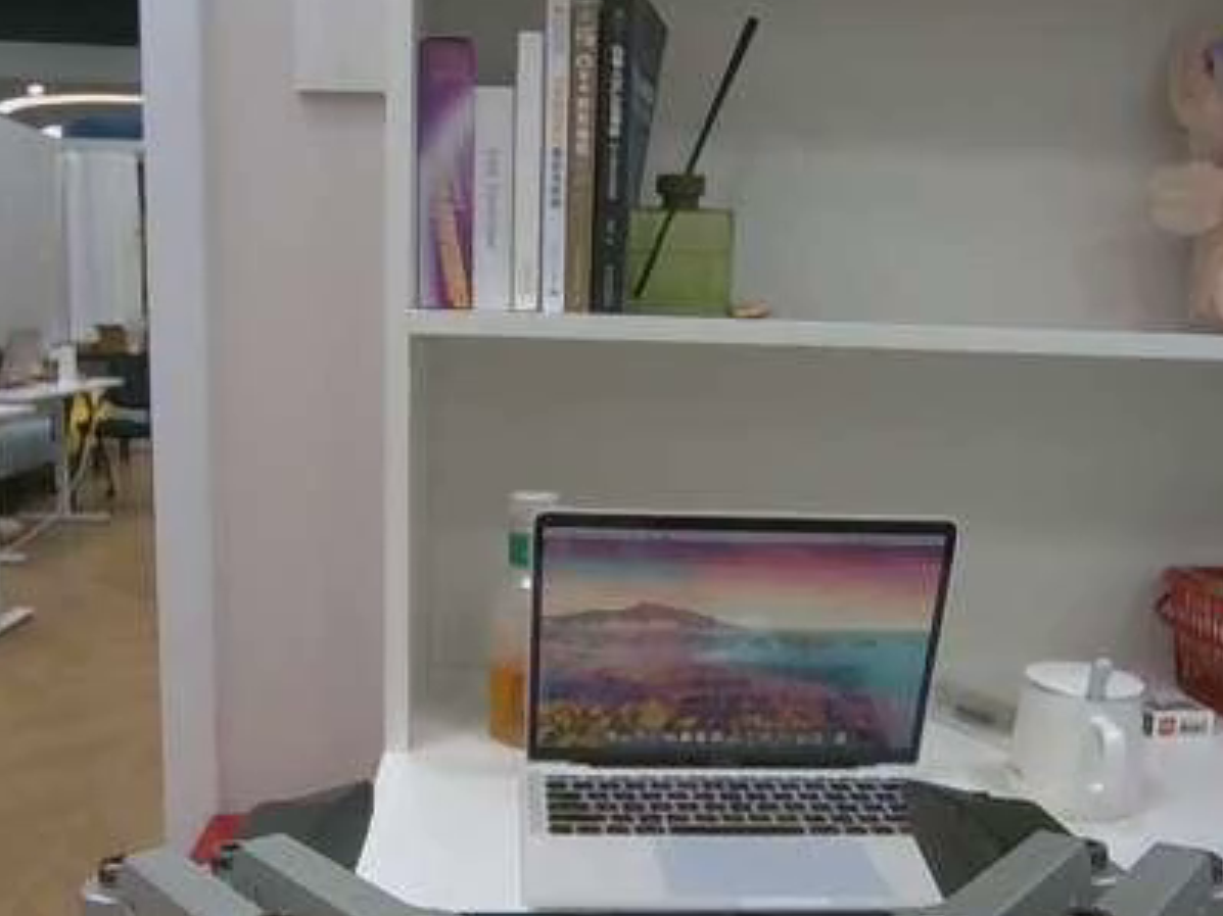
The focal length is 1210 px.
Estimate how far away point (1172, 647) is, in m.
1.214
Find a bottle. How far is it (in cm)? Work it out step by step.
Pixel: (498, 690)
Edge pixels: (501, 741), (533, 492)
Apparent span = √((533 - 501)² + (741 - 492)²) = 251 px
Physical span ≈ 20.5 cm
Distance from the camera = focal length · physical span / apparent span = 1210 · 20.5 / 251 = 98.8 cm
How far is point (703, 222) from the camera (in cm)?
99.2
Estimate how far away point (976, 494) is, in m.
1.175
